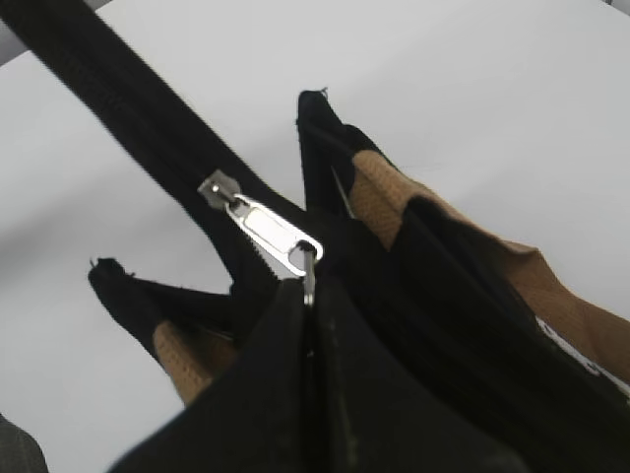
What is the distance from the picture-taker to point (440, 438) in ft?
0.197

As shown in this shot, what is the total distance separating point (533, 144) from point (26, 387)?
0.394m

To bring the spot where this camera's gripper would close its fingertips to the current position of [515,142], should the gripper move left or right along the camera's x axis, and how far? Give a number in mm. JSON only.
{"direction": "right", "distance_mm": 139}

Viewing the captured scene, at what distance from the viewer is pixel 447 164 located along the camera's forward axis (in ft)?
1.125

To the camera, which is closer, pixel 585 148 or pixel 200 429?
pixel 200 429

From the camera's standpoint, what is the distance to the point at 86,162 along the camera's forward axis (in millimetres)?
427

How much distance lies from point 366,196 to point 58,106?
42.6 centimetres

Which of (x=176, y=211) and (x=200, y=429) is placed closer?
(x=200, y=429)

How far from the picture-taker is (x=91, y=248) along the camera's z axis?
1.261 ft

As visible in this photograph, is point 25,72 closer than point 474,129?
No

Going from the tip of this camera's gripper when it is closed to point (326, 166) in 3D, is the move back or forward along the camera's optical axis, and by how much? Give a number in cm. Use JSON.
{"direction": "forward", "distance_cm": 3.6}

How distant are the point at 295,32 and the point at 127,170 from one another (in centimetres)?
19.2

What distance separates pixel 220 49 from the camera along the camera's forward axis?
0.449 meters

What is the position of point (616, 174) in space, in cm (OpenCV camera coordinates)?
(19.2, -2.8, 31.2)

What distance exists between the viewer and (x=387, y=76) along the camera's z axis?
0.390 m

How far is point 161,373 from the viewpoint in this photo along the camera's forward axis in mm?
327

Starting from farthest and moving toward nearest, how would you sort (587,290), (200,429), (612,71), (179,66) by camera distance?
(179,66) → (612,71) → (587,290) → (200,429)

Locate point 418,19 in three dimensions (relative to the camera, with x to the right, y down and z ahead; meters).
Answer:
(0.086, -0.168, 0.410)

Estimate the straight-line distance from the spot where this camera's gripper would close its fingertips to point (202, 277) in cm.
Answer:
24.3

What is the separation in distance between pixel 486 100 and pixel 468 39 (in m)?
0.062

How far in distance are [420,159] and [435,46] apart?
10.8cm

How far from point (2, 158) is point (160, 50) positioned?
0.179m

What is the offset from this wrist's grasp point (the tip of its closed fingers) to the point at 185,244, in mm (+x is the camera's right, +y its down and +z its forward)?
(-98, -6, 244)

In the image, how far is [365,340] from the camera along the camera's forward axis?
89 mm

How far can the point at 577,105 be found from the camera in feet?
1.116

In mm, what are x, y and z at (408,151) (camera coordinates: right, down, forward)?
(67, -49, 355)

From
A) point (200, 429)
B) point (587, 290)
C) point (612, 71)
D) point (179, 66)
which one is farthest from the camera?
point (179, 66)
